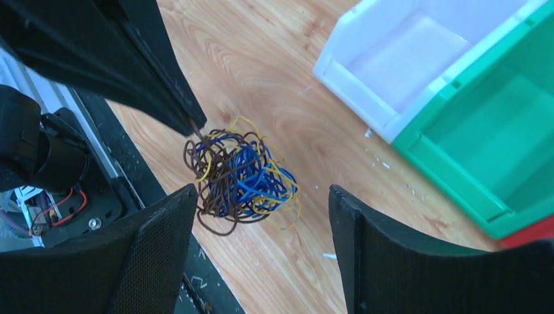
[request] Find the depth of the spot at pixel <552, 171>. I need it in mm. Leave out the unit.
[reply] 246
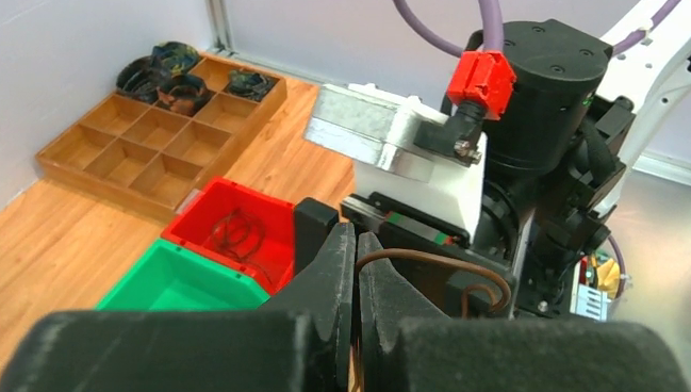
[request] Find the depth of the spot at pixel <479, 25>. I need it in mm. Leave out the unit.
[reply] 790
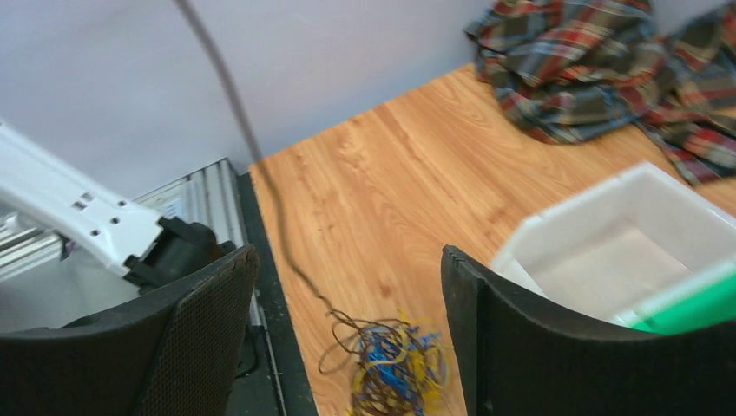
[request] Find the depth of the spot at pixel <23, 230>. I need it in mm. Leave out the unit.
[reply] 683
